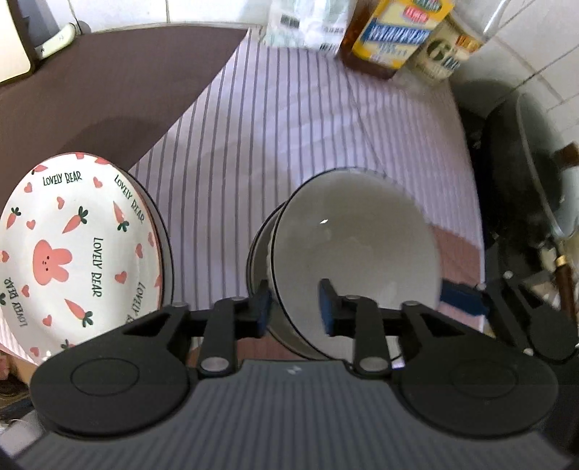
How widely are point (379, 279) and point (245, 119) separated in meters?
0.205

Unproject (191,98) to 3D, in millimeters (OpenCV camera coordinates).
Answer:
(-107, -134, 257)

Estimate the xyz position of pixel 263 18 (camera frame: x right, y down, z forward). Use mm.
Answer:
(-37, -275, 287)

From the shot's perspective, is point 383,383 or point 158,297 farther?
point 158,297

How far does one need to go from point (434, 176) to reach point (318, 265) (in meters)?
0.250

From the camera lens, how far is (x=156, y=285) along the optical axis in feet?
0.585

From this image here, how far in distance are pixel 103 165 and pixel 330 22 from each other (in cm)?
28.5

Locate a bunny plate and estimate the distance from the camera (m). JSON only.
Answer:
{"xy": [72, 253], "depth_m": 0.185}

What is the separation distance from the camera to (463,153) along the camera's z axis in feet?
1.127

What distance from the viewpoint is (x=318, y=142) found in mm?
282

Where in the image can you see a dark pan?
(525, 181)

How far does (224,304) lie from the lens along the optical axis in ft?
0.304

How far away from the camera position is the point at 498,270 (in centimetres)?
39.7

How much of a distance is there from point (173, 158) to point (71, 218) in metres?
0.117

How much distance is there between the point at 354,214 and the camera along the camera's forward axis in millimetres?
163

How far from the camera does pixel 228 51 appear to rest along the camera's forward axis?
0.279 metres

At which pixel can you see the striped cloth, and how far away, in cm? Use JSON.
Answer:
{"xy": [308, 119], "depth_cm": 28.4}

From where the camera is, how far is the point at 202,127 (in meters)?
0.254

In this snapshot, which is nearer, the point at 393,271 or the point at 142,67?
the point at 393,271

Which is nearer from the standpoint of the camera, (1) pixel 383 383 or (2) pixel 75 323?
(1) pixel 383 383

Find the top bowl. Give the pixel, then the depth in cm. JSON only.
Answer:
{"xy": [355, 246], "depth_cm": 16.5}

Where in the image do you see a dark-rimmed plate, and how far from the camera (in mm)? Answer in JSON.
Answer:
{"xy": [165, 250], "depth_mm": 195}
